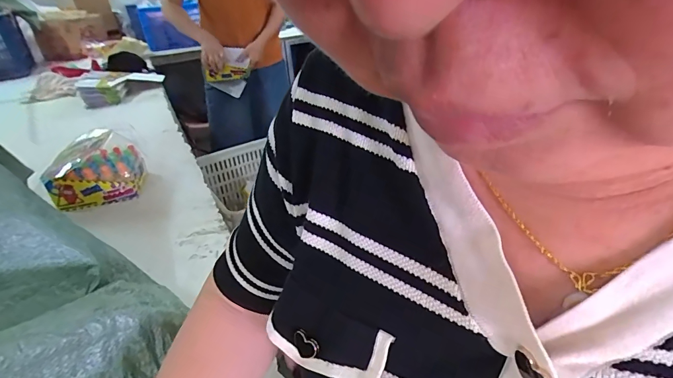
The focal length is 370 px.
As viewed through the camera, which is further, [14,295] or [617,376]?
[14,295]

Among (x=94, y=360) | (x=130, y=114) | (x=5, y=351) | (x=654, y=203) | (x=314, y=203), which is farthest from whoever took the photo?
(x=130, y=114)

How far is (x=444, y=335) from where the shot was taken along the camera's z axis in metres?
0.178

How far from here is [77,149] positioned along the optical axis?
0.797 meters

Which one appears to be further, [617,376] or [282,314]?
[282,314]

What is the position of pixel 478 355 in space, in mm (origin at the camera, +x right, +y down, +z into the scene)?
(65, 76, 171)

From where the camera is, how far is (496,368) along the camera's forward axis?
0.171 m

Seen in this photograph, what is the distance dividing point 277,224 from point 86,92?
1.449m

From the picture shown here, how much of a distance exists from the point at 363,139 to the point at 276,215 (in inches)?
3.92

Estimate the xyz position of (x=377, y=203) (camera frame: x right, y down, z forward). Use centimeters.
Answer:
(2.3, 0.8, 20.8)

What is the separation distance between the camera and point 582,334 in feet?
0.490

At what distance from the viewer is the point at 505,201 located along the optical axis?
0.529 feet

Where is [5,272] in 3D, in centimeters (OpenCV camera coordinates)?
(-38.2, 9.6, 43.0)

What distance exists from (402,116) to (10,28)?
8.842ft

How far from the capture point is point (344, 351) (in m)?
0.206

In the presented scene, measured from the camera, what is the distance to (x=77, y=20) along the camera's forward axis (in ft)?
7.546

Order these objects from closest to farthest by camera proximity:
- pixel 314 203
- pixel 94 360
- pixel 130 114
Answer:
1. pixel 314 203
2. pixel 94 360
3. pixel 130 114

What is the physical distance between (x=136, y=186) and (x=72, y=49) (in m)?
2.107

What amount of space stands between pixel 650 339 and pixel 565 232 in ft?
0.154

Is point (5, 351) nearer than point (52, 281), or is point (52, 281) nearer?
point (5, 351)

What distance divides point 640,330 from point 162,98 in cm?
164.8

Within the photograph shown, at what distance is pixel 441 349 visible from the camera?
180 mm

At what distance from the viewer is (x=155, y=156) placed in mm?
999
